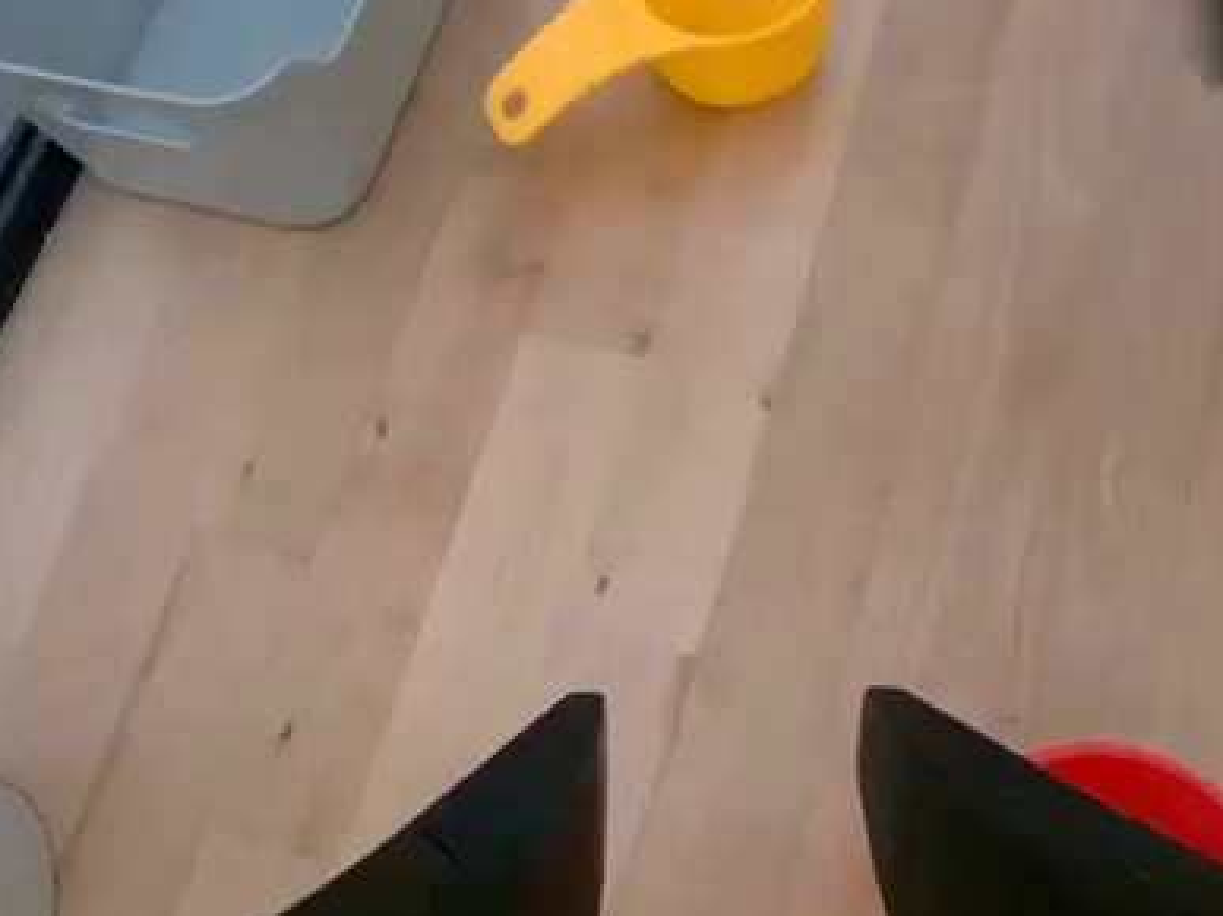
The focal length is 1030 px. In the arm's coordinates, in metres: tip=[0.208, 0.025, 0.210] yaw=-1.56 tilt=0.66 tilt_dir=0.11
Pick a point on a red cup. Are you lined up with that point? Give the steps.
Red cup: at (1139, 781)
Spot straight below the gripper: (748, 832)
Offset right in the picture ≈ 0.111 m
Offset up in the picture ≈ 0.011 m
Picture right, in the arm's axes = (cos(yaw), sin(yaw)) = (cos(-1.56), sin(-1.56)) = (0.011, -1.000)
Picture up, in the arm's axes = (-sin(yaw), cos(yaw)) = (1.000, 0.011)
Move = offset right × picture right + offset up × picture up = 0.111 × (0.011, -1.000) + 0.011 × (1.000, 0.011) = (0.012, -0.111) m
New position = tip + move = (0.208, 0.025) + (0.012, -0.111) = (0.220, -0.086) m
Distance to move = √(0.012² + (-0.111)²) = 0.112 m
Lined up (within 0.02 m)? 0.112 ≥ 0.02, so no
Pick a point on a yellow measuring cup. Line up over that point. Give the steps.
Yellow measuring cup: at (760, 52)
Spot straight below the gripper: (748, 832)
Offset right in the picture ≈ 0.013 m
Offset up in the picture ≈ 0.265 m
Picture right, in the arm's axes = (cos(yaw), sin(yaw)) = (cos(-1.56), sin(-1.56)) = (0.011, -1.000)
Picture up, in the arm's axes = (-sin(yaw), cos(yaw)) = (1.000, 0.011)
Move = offset right × picture right + offset up × picture up = 0.013 × (0.011, -1.000) + 0.265 × (1.000, 0.011) = (0.265, -0.010) m
New position = tip + move = (0.208, 0.025) + (0.265, -0.010) = (0.473, 0.015) m
Distance to move = √(0.265² + (-0.010)²) = 0.265 m
Lined up to begin with (within 0.02 m)? 0.265 ≥ 0.02, so no
